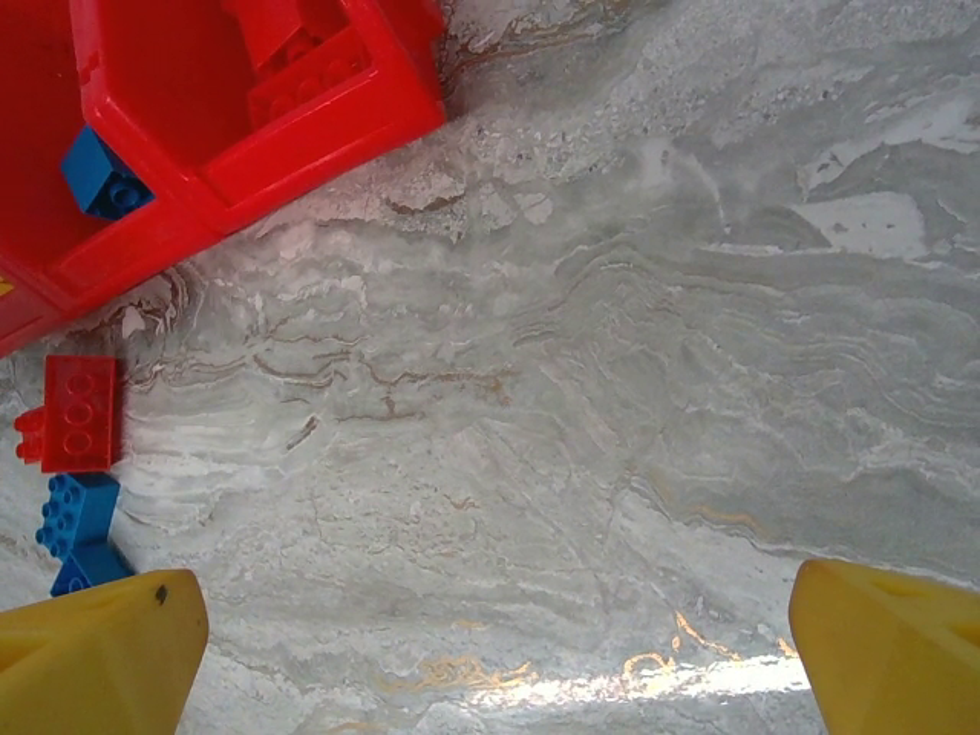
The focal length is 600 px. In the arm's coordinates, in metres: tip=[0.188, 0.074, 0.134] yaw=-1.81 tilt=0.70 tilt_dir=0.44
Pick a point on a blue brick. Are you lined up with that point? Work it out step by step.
Blue brick: pixel (80, 509)
Where the gripper would land, going straight down: (669, 496)
Gap right in the picture ≈ -0.315 m
Gap up in the picture ≈ -0.017 m
Picture right, in the arm's axes = (cos(yaw), sin(yaw)) = (cos(-1.81), sin(-1.81)) = (-0.237, -0.972)
Picture up, in the arm's axes = (-sin(yaw), cos(yaw)) = (0.972, -0.237)
Move = gap right · picture right + gap up · picture up = -0.315 · (-0.237, -0.972) + (-0.017) · (0.972, -0.237) = (0.058, 0.310) m
Target = tip + move = (0.188, 0.074) + (0.058, 0.310) = (0.246, 0.384) m
Distance to move = √(0.058² + 0.310²) = 0.315 m
Lined up (within 0.02 m)? 0.315 ≥ 0.02, so no
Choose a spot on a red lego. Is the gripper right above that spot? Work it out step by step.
Red lego: pixel (69, 437)
Where the gripper would land, going straight down: (669, 496)
Gap right in the picture ≈ -0.315 m
Gap up in the picture ≈ 0.023 m
Picture right, in the arm's axes = (cos(yaw), sin(yaw)) = (cos(-1.81), sin(-1.81)) = (-0.237, -0.972)
Picture up, in the arm's axes = (-sin(yaw), cos(yaw)) = (0.972, -0.237)
Move = gap right · picture right + gap up · picture up = -0.315 · (-0.237, -0.972) + 0.023 · (0.972, -0.237) = (0.097, 0.301) m
Target = tip + move = (0.188, 0.074) + (0.097, 0.301) = (0.285, 0.375) m
Distance to move = √(0.097² + 0.301²) = 0.316 m
Lined up (within 0.02 m)? 0.316 ≥ 0.02, so no
